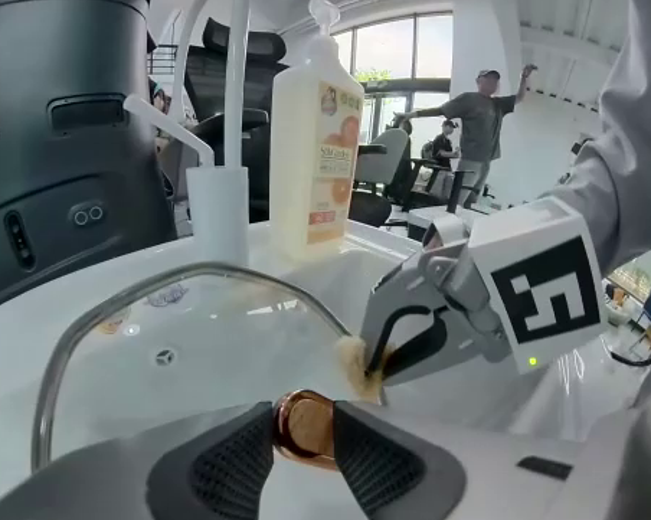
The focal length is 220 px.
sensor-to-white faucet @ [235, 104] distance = 16.4 centimeters
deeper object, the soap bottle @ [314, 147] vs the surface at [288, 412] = The soap bottle @ [314, 147]
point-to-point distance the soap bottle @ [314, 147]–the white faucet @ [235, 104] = 8.9 centimeters
